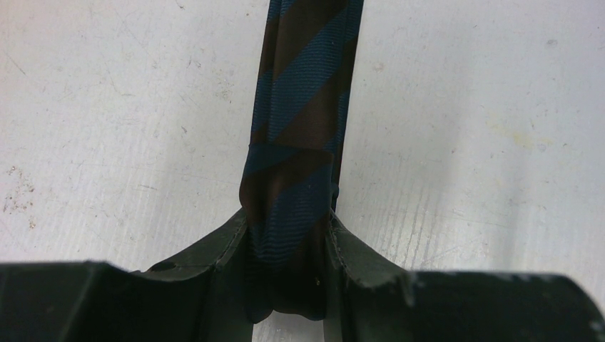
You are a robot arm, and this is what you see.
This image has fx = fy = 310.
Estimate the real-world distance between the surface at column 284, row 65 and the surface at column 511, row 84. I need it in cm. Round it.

approx. 12 centimetres

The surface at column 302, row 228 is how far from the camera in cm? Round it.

approx. 12 centimetres

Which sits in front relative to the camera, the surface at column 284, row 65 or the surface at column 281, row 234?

the surface at column 281, row 234

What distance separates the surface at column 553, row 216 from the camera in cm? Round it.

approx. 15 centimetres

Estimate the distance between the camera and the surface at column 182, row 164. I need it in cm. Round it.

approx. 16 centimetres

